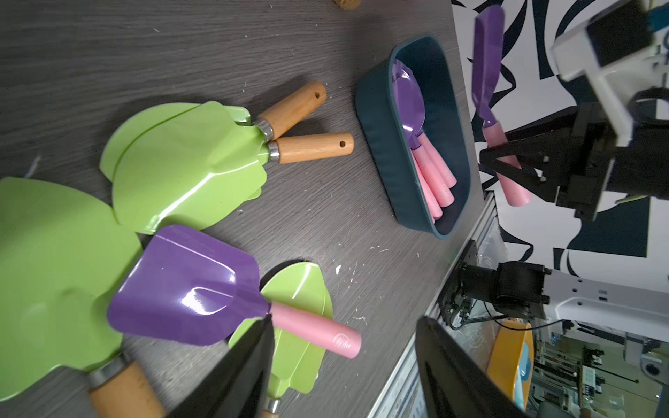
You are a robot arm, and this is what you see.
Can you say whether moving the gripper left would take it toward the pink handle at pixel (315, 328)? Yes or no?
Answer: yes
Considering only the image's vertical axis, to reach the dark blue storage box at pixel (376, 145), which way does the pink handle at pixel (315, 328) need to move?
Answer: up
Based on the image, should the gripper go right or left to line up with the dark blue storage box at pixel (376, 145)?
Answer: right
gripper goes 20 inches forward, fingertips past the dark blue storage box at pixel (376, 145)? Yes or no?
Answer: yes
